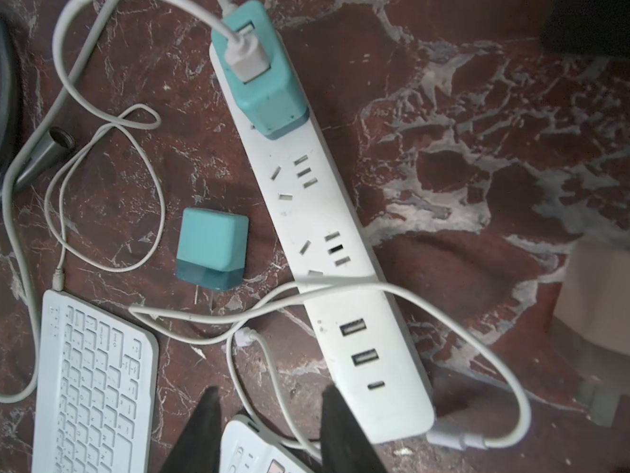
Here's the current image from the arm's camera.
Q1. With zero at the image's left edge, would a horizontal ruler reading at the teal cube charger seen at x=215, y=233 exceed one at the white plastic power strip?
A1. no

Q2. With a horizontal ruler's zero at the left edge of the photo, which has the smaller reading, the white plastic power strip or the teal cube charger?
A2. the teal cube charger

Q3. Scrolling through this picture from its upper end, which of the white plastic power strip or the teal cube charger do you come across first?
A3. the teal cube charger

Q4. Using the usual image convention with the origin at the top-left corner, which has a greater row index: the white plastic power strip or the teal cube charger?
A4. the white plastic power strip

